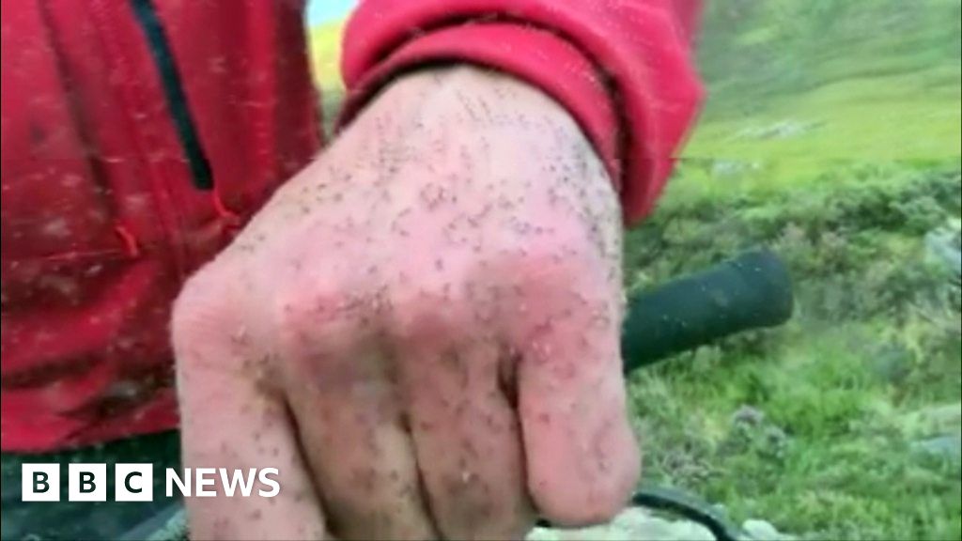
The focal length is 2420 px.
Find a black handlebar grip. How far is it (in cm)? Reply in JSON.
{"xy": [706, 308], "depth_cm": 87.8}
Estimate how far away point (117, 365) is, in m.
0.959
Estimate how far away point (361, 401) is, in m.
0.643
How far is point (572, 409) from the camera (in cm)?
63.7
